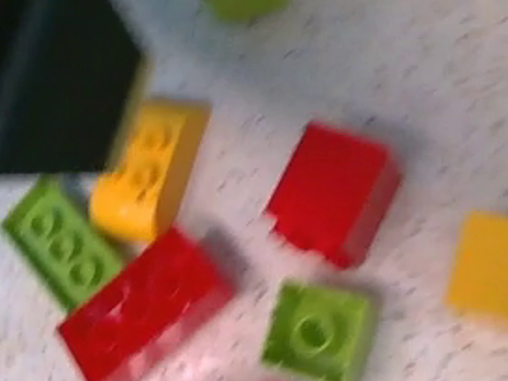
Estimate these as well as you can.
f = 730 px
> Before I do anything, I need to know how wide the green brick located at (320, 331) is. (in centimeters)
3.4
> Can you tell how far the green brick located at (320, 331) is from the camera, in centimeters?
25.2
